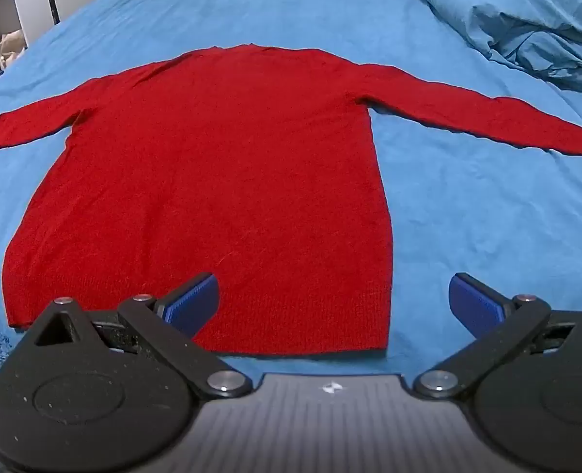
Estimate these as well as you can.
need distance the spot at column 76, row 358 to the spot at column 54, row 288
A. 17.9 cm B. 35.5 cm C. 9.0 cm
A
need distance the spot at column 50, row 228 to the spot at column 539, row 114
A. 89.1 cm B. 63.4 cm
B
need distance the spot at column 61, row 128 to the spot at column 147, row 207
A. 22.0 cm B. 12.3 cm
A
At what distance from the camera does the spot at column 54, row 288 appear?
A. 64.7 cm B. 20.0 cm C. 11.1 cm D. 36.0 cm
B
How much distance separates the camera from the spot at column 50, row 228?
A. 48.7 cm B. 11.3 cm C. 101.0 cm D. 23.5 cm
D
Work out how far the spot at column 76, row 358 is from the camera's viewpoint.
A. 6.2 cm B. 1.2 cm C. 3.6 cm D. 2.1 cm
A
